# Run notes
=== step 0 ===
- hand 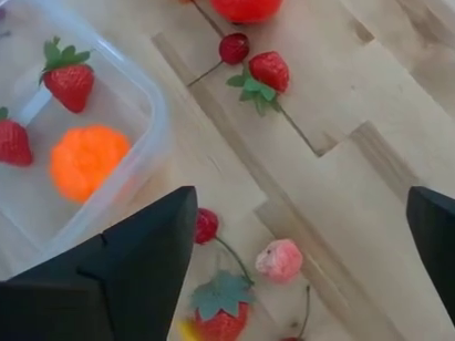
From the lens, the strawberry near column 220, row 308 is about 20.7cm away.
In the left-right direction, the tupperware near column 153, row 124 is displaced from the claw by 7.8cm to the left.
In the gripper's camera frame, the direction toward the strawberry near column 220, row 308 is down.
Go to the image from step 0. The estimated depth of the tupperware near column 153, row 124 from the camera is 19.2cm.
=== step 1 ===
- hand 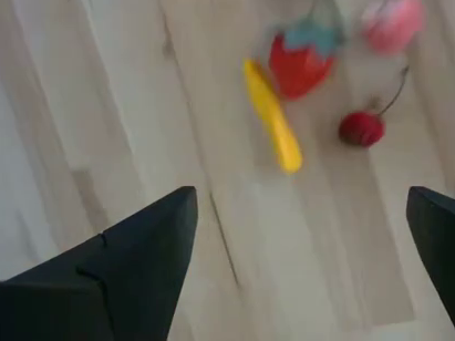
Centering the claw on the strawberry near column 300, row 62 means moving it 0.0cm to the left and 3.1cm up.
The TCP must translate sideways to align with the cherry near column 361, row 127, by 3.1cm to the right.
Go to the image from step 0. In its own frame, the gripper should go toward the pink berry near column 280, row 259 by 0.9cm to the left and 8.7cm down.
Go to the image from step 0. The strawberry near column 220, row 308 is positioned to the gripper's left.
